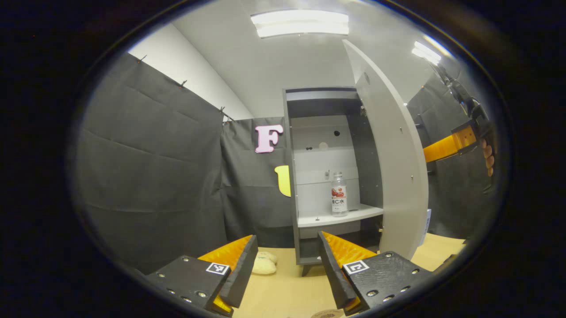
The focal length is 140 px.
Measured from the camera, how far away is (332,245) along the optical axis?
0.106 m

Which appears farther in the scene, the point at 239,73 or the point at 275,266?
the point at 239,73

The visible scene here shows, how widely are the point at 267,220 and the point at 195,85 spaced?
1.935 metres

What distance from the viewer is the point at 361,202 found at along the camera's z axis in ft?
2.216

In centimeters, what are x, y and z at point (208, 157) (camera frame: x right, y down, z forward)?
(-65.3, -4.9, 111.7)

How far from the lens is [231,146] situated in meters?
1.306

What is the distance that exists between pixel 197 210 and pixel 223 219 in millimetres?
292

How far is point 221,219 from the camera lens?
1033 mm

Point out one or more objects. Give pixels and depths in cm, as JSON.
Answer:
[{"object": "pale plush toy", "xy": [264, 263], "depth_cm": 51.1}, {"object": "white wall", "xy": [190, 70], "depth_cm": 114.8}, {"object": "cabinet shelf", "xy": [340, 215], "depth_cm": 50.1}, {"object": "open cabinet door", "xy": [393, 168], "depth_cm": 37.7}]

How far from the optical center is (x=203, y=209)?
90.3 centimetres

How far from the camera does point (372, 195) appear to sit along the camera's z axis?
55.7 cm

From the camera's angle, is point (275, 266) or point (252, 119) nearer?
point (275, 266)

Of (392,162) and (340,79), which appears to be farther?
(340,79)

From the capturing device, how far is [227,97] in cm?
216.4

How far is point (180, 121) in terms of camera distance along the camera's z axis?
82.6 centimetres

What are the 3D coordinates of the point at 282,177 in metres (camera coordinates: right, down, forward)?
(-0.004, 0.157, 1.261)

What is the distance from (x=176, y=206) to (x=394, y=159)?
1.161m

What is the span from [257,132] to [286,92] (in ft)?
2.803
